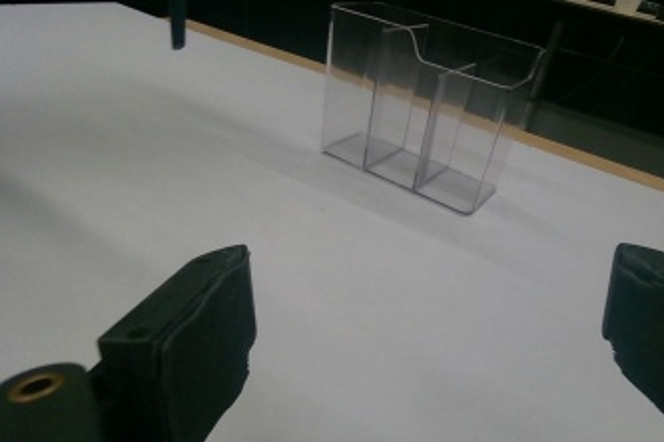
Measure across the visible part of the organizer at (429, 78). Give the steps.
Real size ≈ 13.0 cm
Opposite edges: (325, 80), (511, 133)
Size in the image = √((511 − 325)² + (133 − 80)²) = 193 px
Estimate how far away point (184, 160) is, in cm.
28.6
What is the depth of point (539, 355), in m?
0.199
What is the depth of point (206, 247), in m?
0.219
